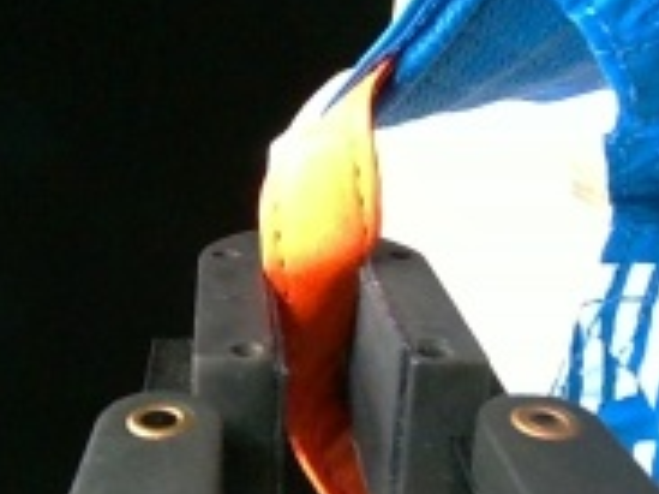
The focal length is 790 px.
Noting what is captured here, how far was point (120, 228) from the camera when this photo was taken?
126.0cm

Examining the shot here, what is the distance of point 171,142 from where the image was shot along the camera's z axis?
1.32 meters

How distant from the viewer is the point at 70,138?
1222 mm

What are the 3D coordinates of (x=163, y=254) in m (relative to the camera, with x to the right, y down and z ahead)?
(-0.281, 0.012, 1.301)

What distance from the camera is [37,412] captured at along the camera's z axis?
3.840 feet

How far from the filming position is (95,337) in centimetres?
122.7

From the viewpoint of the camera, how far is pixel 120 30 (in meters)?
1.28

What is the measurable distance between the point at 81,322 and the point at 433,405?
47.53 inches

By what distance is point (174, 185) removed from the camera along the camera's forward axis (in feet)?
4.33

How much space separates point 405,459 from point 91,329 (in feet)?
3.97

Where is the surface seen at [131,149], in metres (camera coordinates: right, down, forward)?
(-0.332, -0.162, 1.279)

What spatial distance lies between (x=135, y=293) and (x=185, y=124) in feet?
1.00

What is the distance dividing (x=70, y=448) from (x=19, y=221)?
36.6 centimetres

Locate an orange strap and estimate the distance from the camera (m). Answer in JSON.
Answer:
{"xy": [311, 265], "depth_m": 0.113}

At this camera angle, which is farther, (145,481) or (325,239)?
(325,239)

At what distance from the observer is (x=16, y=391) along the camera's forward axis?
3.785 feet

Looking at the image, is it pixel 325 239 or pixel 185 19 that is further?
pixel 185 19
